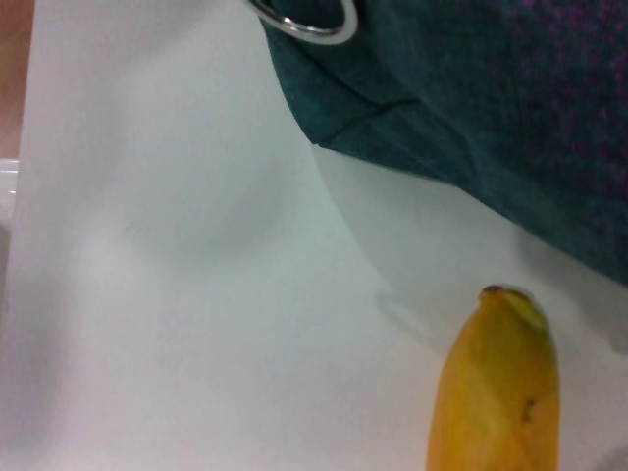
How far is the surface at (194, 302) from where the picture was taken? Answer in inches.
Approx. 8.4 in
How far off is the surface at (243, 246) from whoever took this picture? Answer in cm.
Approx. 21.5 cm
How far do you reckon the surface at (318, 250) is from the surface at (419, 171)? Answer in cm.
Approx. 4.6 cm
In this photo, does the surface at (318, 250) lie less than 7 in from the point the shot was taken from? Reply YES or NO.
NO
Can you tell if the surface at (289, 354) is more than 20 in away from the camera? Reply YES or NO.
NO
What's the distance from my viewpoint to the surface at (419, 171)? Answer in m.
Approx. 0.209 m
